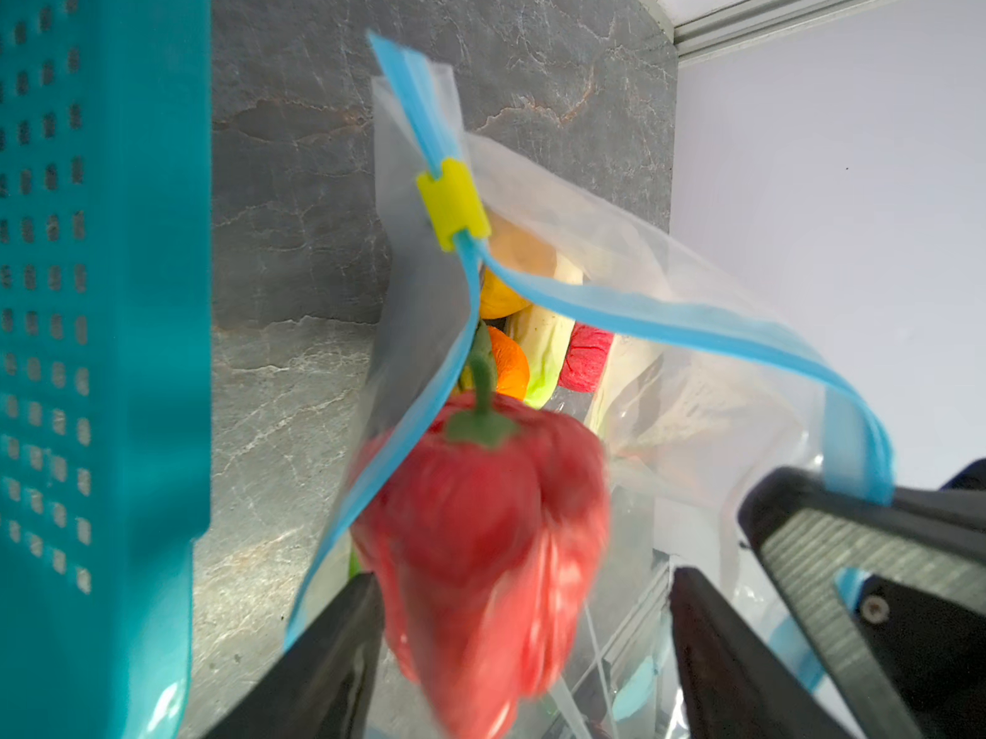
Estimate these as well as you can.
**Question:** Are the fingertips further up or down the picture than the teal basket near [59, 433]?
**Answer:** The fingertips are further down in the picture.

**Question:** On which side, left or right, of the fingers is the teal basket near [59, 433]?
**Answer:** Left, no doubt.

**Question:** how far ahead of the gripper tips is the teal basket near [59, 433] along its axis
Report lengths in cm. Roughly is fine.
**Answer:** 2 cm in the pointing direction.

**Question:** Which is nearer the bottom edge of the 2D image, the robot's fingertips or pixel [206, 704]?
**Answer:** Pixel [206, 704] is nearer the bottom of the 2D image than the robot's fingertips.

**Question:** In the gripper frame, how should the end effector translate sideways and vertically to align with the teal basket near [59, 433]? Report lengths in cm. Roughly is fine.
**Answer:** It's 11 cm to the left and 3 cm up.

